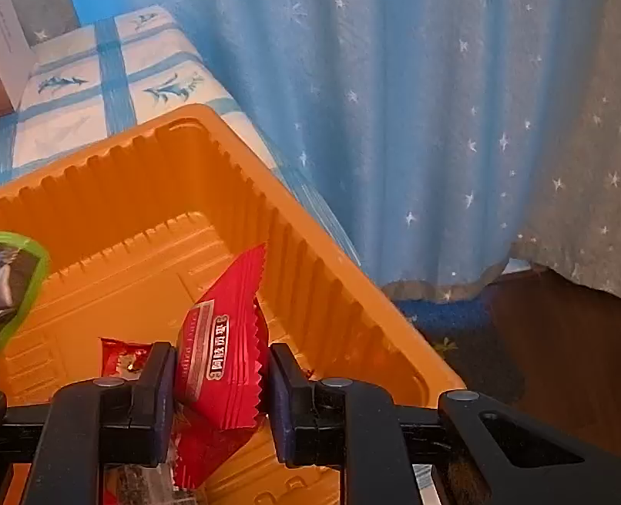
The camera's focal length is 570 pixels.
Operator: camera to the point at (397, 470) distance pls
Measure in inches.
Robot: About 2.9 inches from the camera.
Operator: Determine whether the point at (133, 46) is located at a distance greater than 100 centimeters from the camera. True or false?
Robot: False.
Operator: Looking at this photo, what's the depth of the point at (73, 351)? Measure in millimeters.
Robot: Roughly 318 millimeters from the viewpoint.
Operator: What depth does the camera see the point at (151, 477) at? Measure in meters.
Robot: 0.222 meters, roughly.
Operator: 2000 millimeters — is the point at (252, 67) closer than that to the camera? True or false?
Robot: True.
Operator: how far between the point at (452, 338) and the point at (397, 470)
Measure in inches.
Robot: The distance is about 46.2 inches.
